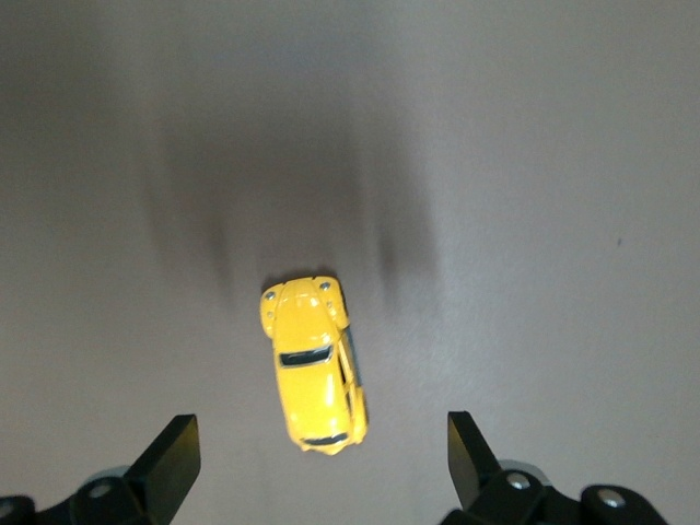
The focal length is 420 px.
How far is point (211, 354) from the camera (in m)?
0.252
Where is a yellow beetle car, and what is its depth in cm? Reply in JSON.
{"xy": [312, 365], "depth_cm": 21.2}
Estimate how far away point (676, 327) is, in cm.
23.6
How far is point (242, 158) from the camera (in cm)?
23.3
